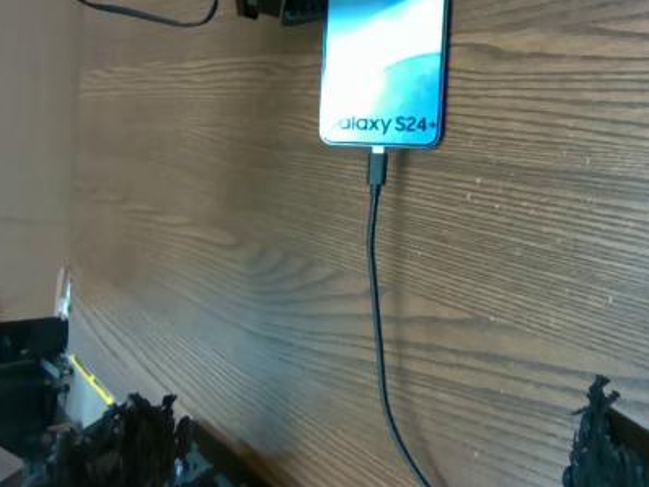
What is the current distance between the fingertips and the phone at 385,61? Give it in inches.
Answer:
Around 11.2in
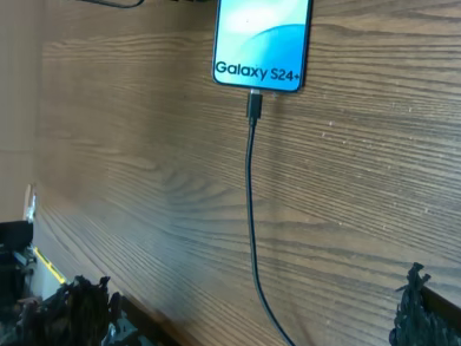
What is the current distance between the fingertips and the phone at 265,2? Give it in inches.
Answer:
Around 11.2in
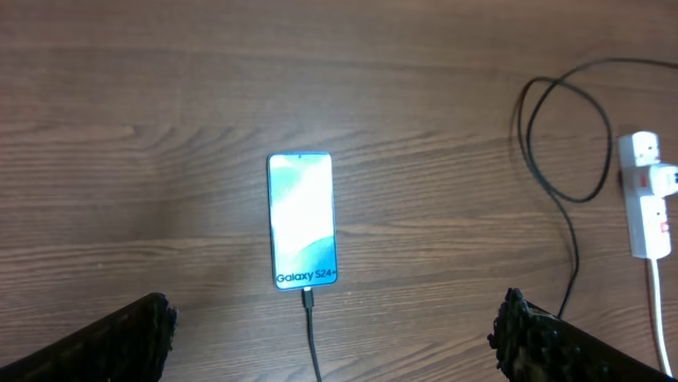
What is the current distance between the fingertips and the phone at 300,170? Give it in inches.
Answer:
Around 12.8in
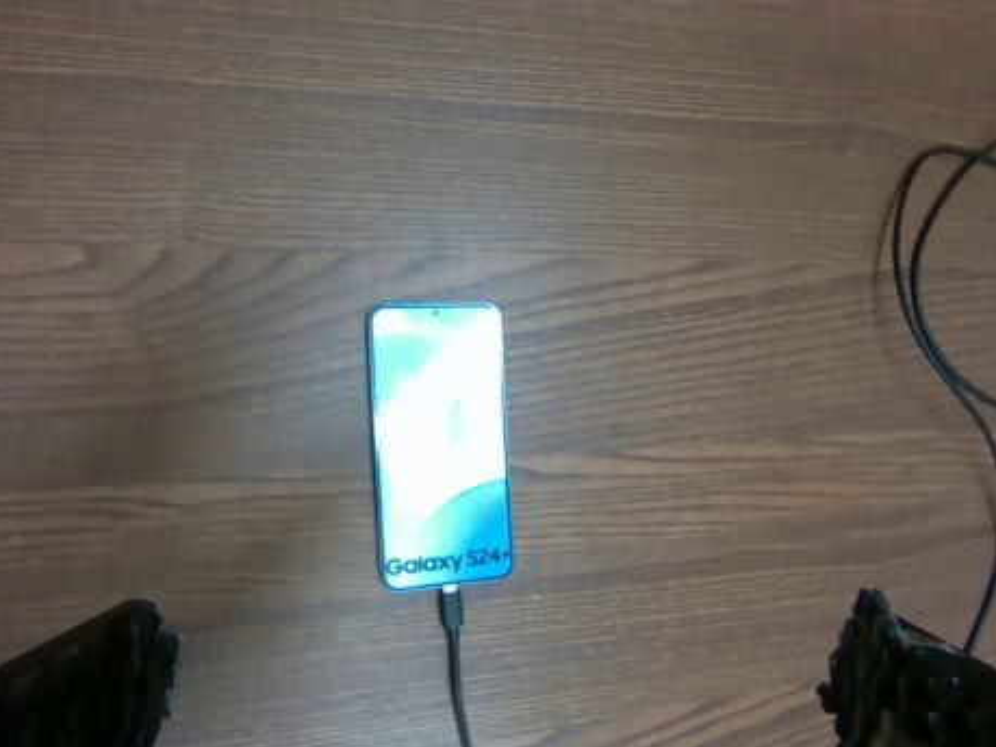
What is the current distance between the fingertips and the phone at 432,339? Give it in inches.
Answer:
Around 12.3in
